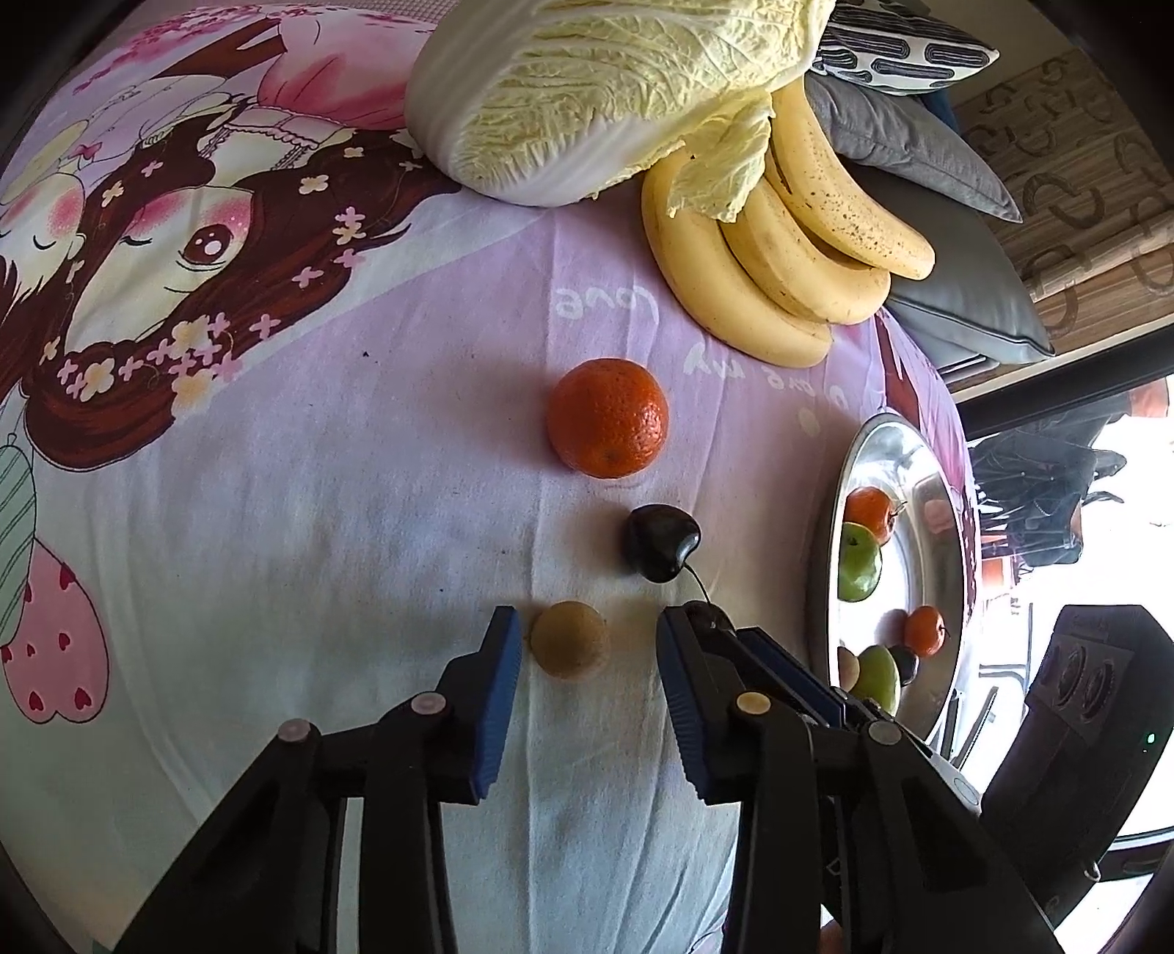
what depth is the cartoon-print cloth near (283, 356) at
Looks like 11.2 centimetres.
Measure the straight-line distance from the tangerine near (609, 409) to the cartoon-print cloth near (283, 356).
Best guess: 10.4 centimetres.
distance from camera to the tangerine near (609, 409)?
12.9 centimetres from the camera.
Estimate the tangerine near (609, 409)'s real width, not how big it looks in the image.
I'd say 3.9 centimetres.
